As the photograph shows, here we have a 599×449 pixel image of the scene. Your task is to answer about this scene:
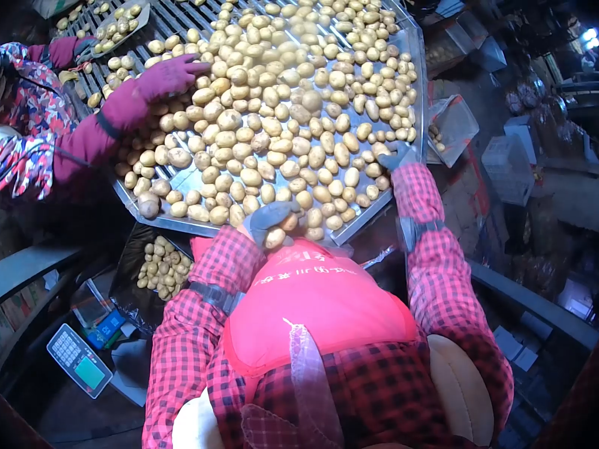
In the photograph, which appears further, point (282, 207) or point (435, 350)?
point (282, 207)

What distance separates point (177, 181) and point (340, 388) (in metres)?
0.558

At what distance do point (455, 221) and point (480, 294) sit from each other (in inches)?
37.11

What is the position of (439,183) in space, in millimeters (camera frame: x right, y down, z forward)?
(998, -291, 1414)

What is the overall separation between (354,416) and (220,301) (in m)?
0.317

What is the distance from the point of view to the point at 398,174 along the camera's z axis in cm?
45.8

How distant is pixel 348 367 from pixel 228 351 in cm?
13.4

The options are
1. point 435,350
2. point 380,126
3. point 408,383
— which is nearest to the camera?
point 408,383

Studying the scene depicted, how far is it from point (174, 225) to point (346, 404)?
0.515m

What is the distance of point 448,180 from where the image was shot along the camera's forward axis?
1422 mm

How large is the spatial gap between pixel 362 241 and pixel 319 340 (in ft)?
3.687

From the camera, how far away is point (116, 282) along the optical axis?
63.2 centimetres

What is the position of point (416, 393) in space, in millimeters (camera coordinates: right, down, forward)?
(85, 123, 118)

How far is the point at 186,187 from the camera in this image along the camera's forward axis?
525 mm

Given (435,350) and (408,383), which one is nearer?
(408,383)

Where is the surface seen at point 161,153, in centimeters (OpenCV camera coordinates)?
(-33.0, -16.9, 46.2)

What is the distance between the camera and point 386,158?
49.6cm

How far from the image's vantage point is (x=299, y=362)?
0.147 meters

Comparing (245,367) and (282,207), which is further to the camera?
(282,207)

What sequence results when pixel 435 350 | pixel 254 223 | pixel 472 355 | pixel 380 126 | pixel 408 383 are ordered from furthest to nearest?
pixel 380 126
pixel 254 223
pixel 435 350
pixel 472 355
pixel 408 383

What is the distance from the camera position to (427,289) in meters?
0.320

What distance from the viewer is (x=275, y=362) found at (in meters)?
0.175

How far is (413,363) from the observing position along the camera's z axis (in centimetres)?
15.1
